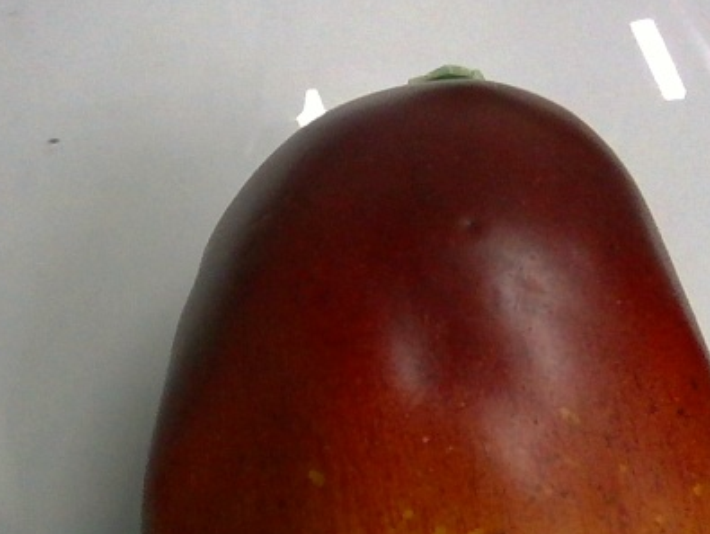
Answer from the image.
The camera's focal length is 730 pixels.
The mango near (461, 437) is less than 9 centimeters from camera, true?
Yep.
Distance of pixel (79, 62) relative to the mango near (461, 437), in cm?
10.3 centimeters.
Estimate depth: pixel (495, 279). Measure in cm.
6.7 centimeters.
